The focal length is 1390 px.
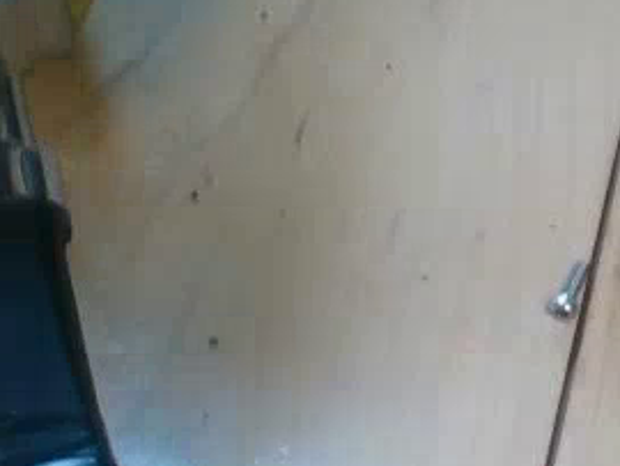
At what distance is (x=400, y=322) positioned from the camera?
0.932 feet

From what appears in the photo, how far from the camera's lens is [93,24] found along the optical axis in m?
0.30

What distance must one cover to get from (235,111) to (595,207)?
78 millimetres

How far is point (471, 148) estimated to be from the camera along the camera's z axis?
30.1 centimetres

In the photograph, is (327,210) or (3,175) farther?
(327,210)

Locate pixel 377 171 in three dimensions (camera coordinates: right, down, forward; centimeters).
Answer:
(1.4, -1.3, 29.5)

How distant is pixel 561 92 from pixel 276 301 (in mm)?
79

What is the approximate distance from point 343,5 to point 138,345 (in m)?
0.09

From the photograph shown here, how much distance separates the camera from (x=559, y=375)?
0.29 metres

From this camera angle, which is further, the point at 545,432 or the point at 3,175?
the point at 545,432

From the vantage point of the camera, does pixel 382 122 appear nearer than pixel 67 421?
No

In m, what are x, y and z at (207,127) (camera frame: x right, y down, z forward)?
(-0.021, -0.022, 0.293)

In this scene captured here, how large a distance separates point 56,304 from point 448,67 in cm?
10.6

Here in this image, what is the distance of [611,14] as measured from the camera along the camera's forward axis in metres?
0.32

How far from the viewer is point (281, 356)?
27.8 centimetres

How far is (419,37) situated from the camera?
30.8cm

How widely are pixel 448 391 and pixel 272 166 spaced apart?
0.193ft

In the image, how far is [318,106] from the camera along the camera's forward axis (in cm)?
29.8

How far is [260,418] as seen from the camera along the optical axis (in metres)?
0.27

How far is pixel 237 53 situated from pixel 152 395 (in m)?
0.08

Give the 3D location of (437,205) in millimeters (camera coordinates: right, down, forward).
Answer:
(26, -6, 295)
